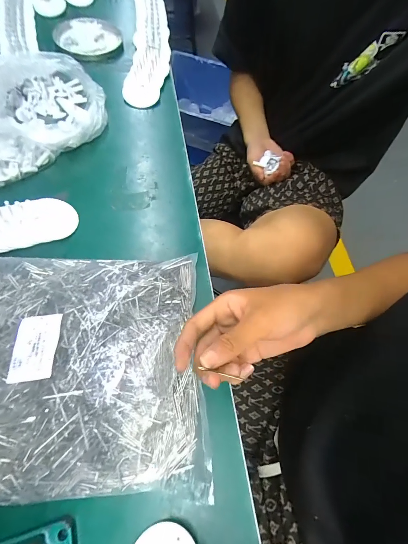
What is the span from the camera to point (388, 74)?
40.0cm

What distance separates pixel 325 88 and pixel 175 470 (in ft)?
1.963

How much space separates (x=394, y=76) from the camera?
39.6 cm

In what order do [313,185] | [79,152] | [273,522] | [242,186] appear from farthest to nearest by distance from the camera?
[242,186] > [313,185] > [79,152] > [273,522]

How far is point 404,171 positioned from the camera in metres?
0.632

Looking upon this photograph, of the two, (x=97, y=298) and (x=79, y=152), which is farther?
(x=79, y=152)

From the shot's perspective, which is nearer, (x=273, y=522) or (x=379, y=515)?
(x=379, y=515)

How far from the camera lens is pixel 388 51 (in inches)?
15.55

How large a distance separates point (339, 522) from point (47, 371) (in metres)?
0.334

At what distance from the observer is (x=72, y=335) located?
262 mm

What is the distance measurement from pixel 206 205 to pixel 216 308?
0.446m

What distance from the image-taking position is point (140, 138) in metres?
0.446

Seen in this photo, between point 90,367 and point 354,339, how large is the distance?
26.6 centimetres

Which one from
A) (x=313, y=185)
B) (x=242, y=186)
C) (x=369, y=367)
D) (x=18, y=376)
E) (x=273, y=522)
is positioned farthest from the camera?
(x=242, y=186)

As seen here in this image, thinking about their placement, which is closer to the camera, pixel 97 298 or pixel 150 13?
pixel 97 298

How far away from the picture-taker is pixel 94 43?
1.767 ft

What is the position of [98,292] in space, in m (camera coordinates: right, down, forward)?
(-0.113, 0.022, 0.291)

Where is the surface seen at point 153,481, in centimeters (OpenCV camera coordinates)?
(-4.6, 19.0, 24.6)

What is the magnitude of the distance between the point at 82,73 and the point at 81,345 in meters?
0.454

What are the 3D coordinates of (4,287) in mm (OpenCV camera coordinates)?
(-214, 16, 290)

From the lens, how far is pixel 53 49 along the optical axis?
0.506m

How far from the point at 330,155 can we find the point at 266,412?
1.646 ft

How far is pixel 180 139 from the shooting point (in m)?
0.465
